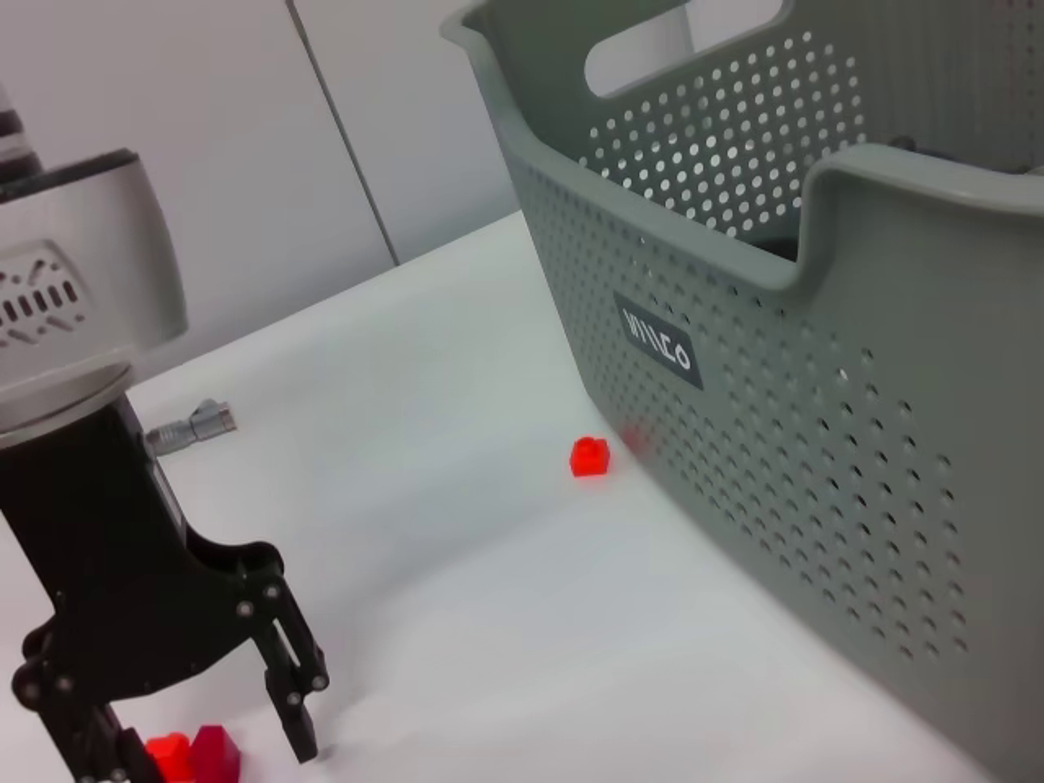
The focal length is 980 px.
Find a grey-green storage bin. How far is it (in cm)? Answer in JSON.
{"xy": [839, 403], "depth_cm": 24.4}
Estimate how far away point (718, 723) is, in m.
0.325
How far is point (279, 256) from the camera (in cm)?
70.4
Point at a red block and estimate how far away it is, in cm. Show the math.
Pixel: (216, 754)
Endpoints: (191, 754), (238, 754)
Span in pixels = 238 − 191 = 47 px
Real span ≈ 1.7 cm
Distance = focal length × real span ÷ span in pixels = 980 × 1.7 ÷ 47 = 35.4 cm
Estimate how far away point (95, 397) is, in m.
0.275
